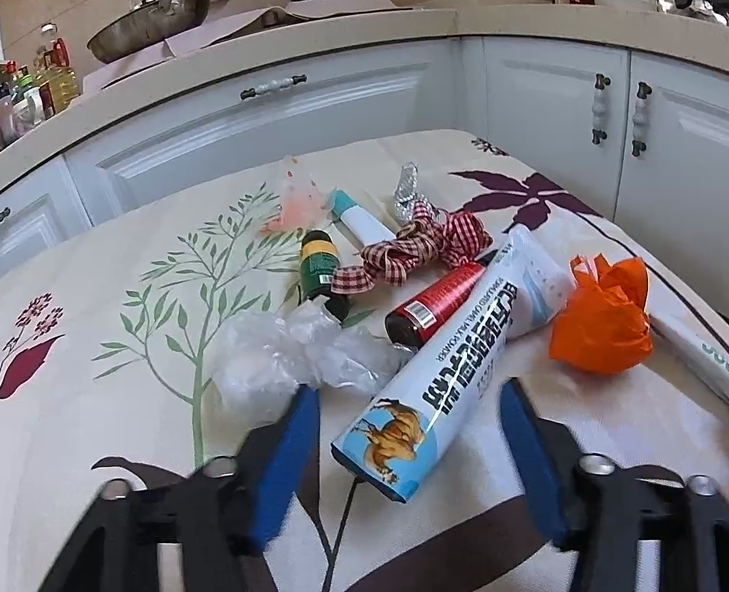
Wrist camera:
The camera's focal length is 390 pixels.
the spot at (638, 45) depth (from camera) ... 34 cm.
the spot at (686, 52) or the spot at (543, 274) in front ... The spot at (543, 274).
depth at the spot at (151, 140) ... 54 cm.
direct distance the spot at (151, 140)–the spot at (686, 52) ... 80 cm.
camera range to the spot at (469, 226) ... 19 cm.
